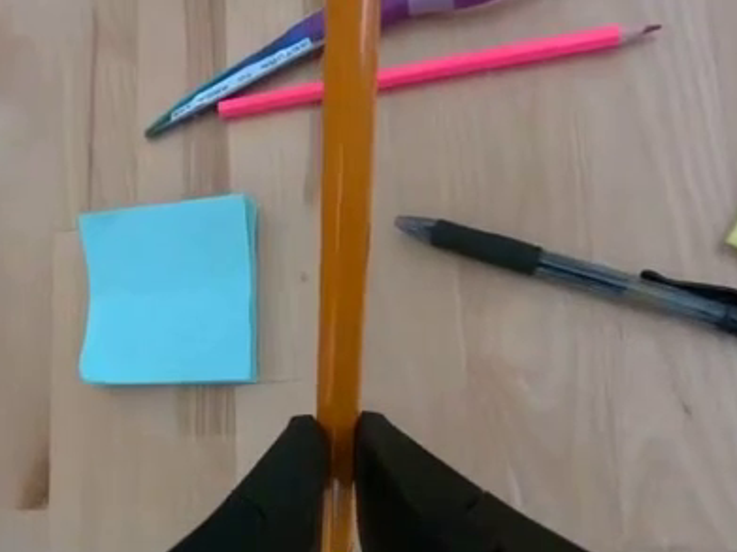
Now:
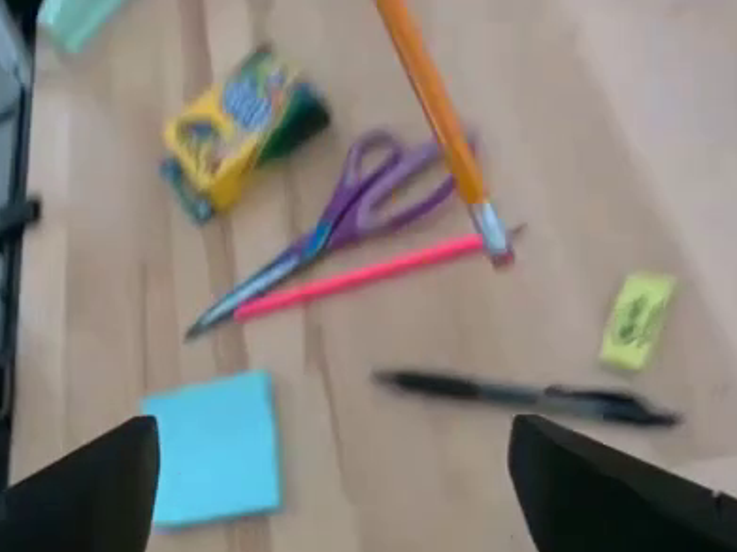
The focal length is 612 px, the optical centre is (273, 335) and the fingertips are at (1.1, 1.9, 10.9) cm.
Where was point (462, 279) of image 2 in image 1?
[552, 95]
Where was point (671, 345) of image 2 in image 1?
out of view
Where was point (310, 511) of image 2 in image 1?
[288, 383]
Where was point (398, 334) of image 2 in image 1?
[443, 165]
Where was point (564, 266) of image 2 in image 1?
[708, 94]
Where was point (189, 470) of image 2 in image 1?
[132, 322]
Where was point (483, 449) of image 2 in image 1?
[533, 342]
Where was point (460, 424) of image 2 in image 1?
[507, 304]
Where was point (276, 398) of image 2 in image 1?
[261, 236]
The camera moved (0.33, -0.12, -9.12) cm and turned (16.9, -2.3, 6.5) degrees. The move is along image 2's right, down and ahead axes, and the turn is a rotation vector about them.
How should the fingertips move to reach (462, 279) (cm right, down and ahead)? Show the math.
In image 1: (552, 95)
Lens distortion: small
Corrected for the turn = (552, 95) rotated by (-16.9, 2.3, -6.5) degrees = (543, 255)
Shift in x = 543 - 462 = 81 px
Pixels from centre = 543 - 273 = 270 px
Depth = (focal length * move right - pixels from centre * move ahead) / shift = (612 * 0.33 - 270 * (-9.12)) / 81 = (201.96 - (-2462.4)) / 81 = 2664.36 / 81 = 32.9 cm
Right of the camera = (x - centre x) * depth / focal length = (462 - 273) * 32.9 / 612 = 10.2 cm
Down from the camera = (y - centre y) * depth / focal length = (279 - 335) * 32.9 / 612 = -3.0 cm
Offset = (right, down, depth) - fingertips = (10.2, -3.0, 32.9) - (1.1, 1.9, 10.9) = (9.1, -4.9, 22.0) cm
Between the fingers? no
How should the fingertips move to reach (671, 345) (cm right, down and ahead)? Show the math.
In image 1: out of view, so can't triangulate
Estimated depth: about 28.2 cm
Right of the camera: about 18.6 cm
Down from the camera: about 0.5 cm
Offset = (right, down, depth) - fingertips = (18.6, 0.5, 28.2) - (1.1, 1.9, 10.9) = (17.5, -1.4, 17.3) cm
Between the fingers? no
